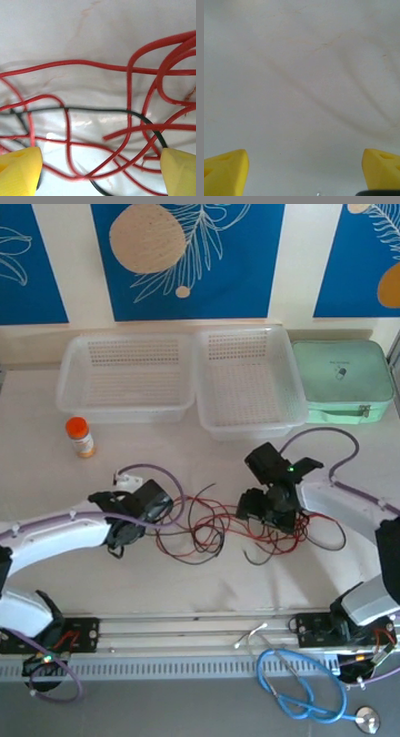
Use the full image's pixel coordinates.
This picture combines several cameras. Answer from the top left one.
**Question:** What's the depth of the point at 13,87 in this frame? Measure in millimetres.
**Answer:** about 131 mm

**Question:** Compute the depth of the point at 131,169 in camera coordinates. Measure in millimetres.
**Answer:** about 139 mm

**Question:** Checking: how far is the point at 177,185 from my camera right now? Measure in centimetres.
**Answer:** about 7.5 cm

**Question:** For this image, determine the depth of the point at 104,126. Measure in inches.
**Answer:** about 5.0 in

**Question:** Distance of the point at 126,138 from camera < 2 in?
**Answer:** no

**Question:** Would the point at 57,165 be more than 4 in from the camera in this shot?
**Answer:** yes

